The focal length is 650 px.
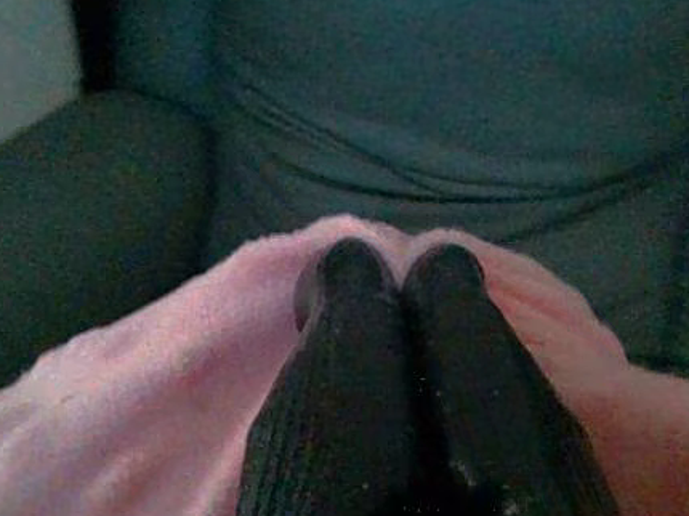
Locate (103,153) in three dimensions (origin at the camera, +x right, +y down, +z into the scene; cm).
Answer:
(-24.9, -10.9, 66.8)

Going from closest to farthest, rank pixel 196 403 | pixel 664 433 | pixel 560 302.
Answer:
pixel 664 433 < pixel 196 403 < pixel 560 302

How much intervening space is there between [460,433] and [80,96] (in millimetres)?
787

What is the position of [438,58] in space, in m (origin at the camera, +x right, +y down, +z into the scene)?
(0.087, -0.184, 0.593)

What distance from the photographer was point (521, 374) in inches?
2.71

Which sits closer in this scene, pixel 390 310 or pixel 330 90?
pixel 390 310

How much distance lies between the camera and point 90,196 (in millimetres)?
625

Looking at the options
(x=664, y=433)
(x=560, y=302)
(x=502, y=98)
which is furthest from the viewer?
(x=502, y=98)

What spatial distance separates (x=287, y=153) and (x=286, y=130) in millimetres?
23

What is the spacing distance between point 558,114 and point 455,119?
0.093 meters

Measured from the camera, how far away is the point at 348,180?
0.651 metres

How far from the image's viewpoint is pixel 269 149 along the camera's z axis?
2.226ft

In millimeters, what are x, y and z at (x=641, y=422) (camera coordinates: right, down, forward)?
(36, 20, 80)

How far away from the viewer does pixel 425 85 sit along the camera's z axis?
60.5 centimetres

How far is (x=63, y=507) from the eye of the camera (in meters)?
0.094

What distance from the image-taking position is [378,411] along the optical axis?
6.2 cm

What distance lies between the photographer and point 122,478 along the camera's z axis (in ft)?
0.312

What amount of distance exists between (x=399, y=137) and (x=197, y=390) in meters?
0.551

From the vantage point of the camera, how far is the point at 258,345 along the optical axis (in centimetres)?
10.4

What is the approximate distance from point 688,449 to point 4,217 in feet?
1.948

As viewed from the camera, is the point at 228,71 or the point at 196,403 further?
the point at 228,71

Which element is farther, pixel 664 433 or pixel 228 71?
pixel 228 71

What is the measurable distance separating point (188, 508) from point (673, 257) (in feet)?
2.182
